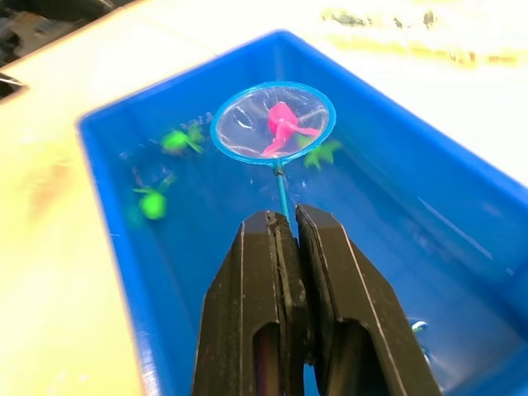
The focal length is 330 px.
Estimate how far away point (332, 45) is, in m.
0.378
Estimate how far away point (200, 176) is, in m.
0.283
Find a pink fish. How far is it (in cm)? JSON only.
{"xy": [283, 121], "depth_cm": 18.9}
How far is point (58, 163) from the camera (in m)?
0.344
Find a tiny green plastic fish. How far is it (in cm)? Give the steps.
Position in the image: (176, 140)
Edge pixels: (161, 140), (203, 139)
Apparent size = sqrt((203 - 161)^2 + (140 - 139)^2) = 42 px
True size: about 4.0 cm
Depth = focal length * true size / apparent size = 330 * 4.0 / 42 = 31.4 cm
